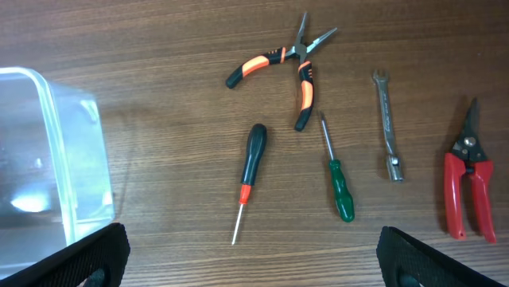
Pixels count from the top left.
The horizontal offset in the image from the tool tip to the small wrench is 7 in to the right.
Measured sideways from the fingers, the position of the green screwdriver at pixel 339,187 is 4 in to the right.
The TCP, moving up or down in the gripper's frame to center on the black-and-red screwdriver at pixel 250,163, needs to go 3 in down.
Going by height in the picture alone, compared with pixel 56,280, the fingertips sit higher.
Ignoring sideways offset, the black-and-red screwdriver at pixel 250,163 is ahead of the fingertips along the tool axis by 8 in.
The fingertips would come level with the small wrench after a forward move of 9 in.
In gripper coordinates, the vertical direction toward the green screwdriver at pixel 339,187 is down.
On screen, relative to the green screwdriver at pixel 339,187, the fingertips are lower.
